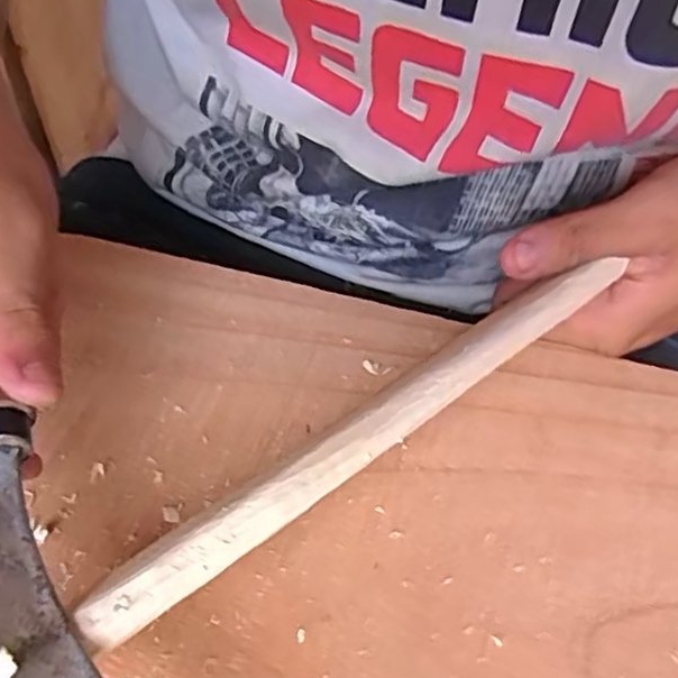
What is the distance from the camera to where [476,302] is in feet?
1.149

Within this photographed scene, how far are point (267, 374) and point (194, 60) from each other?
0.466ft

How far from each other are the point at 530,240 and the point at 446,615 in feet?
0.449

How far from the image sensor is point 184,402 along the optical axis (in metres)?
0.274

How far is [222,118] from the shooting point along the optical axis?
33.3 cm

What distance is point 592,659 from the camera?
205 mm

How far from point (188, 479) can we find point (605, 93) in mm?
184

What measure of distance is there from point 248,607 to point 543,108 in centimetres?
19.1

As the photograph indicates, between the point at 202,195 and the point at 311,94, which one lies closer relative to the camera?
the point at 311,94

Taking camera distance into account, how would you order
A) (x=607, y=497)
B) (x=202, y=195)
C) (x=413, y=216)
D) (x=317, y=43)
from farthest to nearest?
(x=202, y=195), (x=413, y=216), (x=317, y=43), (x=607, y=497)

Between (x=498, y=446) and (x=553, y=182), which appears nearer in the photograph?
(x=498, y=446)

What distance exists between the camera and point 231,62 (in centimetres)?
32.7

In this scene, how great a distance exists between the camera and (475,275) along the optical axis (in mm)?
348

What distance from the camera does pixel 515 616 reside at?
213 mm

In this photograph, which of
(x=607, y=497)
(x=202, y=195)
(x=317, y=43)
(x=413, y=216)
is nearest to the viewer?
(x=607, y=497)

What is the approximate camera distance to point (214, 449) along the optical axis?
258 millimetres

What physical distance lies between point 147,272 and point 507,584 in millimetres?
199

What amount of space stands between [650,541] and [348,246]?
0.180m

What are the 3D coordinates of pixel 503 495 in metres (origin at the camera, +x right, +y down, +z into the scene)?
(0.056, 0.054, 0.247)

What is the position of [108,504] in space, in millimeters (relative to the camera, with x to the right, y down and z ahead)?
(-78, 56, 240)

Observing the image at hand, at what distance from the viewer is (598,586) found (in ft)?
0.732

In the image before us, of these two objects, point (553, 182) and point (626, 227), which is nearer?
point (626, 227)

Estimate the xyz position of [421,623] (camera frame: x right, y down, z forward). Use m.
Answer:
(0.025, 0.086, 0.211)
